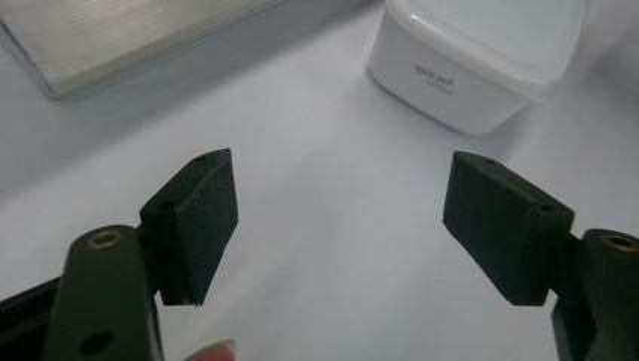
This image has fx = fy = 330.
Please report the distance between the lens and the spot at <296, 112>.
About 220 millimeters

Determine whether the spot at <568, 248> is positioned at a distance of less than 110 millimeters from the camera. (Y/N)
Y

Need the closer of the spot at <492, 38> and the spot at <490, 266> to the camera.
The spot at <490, 266>

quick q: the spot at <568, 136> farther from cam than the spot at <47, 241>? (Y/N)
Y

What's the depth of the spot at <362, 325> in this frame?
About 168 millimeters

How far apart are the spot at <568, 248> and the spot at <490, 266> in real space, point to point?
About 19 millimeters

